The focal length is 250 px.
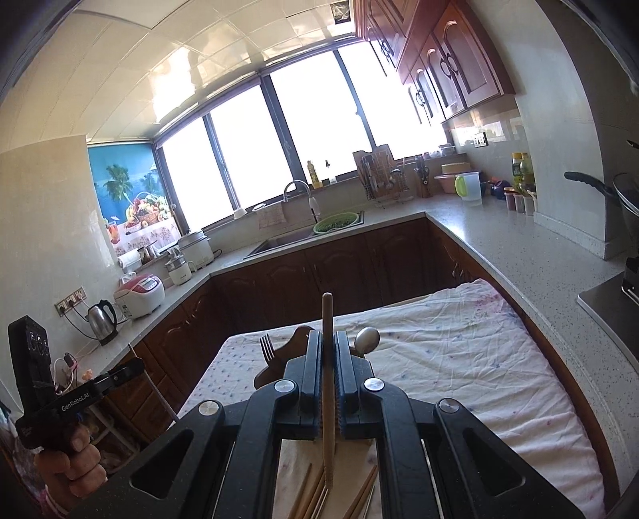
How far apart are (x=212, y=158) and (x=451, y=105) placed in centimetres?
201.1

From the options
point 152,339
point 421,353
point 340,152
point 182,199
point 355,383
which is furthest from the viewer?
point 182,199

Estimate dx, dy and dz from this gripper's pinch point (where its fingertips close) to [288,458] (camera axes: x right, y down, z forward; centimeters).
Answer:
(-5.8, 25.4, 17.7)

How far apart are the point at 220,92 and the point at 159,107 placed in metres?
0.58

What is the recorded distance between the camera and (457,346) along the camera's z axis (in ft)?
1.33

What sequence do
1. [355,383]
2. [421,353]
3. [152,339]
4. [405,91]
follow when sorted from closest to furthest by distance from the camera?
[355,383]
[421,353]
[152,339]
[405,91]

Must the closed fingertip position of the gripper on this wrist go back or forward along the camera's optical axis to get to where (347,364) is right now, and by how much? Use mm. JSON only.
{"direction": "back", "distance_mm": 39}

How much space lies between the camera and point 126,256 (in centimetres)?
140.3

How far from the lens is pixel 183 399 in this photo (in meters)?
1.06

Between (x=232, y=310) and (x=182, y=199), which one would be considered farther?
(x=182, y=199)

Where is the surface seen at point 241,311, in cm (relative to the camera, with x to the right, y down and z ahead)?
(-58.5, 26.7, 165.0)

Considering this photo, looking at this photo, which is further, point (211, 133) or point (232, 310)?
point (211, 133)

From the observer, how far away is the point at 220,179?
6.670ft

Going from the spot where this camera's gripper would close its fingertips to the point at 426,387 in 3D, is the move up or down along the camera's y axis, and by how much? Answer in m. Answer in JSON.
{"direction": "down", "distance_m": 0.153}

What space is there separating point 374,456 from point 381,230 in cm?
115.1

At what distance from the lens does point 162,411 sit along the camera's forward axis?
901 millimetres

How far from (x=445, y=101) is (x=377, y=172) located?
0.67 metres

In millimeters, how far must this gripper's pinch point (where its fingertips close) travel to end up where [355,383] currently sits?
50

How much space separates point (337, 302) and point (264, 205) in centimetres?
107.3

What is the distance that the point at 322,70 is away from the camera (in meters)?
1.54

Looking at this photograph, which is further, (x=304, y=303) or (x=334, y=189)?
(x=334, y=189)

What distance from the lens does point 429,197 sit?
1495 millimetres

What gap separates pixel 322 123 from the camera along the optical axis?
1741mm

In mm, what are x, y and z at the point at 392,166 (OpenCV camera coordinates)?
(454, -712, 1479)

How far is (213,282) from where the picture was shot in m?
1.59

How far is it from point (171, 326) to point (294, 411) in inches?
54.91

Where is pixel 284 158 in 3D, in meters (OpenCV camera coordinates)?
(-0.340, -0.980, 1.903)
